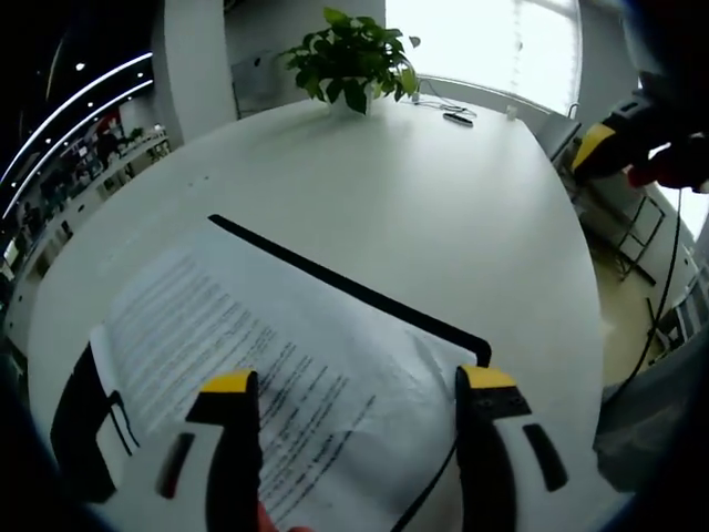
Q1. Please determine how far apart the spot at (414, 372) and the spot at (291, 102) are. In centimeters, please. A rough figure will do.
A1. 306 centimeters

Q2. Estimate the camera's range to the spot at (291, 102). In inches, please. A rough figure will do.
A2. 88 inches

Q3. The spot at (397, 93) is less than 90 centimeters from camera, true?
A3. Yes

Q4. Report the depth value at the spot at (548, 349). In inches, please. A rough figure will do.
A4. 5 inches

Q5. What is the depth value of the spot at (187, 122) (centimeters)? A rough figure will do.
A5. 159 centimeters

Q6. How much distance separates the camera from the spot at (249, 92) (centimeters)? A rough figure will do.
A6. 224 centimeters

